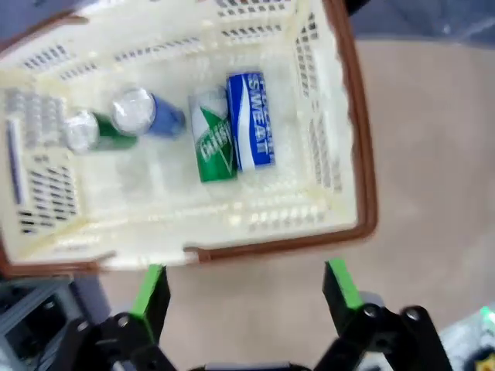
Between the green can and the basket, the one closer to the camera is the basket.
The green can measures 5.0 cm across.
The real-world length of the green can comes to approximately 11.9 cm.
Straight-line distance, the green can at pixel (213,135) to the basket at pixel (340,154): 17.4 cm.
